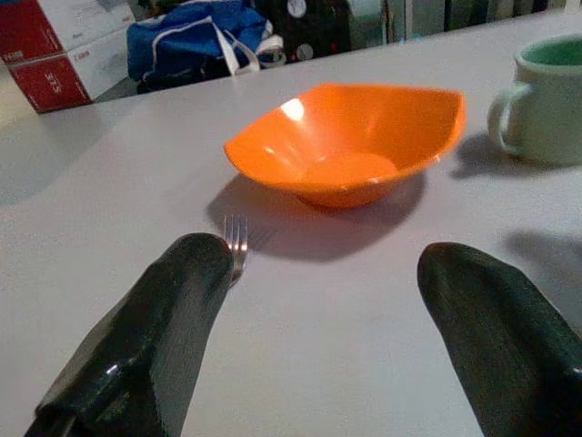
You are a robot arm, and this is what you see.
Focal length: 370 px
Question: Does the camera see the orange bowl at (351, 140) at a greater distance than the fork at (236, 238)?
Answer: Yes

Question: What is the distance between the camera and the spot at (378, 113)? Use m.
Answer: 0.370

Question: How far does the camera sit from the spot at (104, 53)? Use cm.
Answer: 89.1

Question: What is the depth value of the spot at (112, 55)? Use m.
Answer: 0.917

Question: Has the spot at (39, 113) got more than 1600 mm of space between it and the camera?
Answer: No

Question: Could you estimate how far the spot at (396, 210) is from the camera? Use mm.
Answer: 308

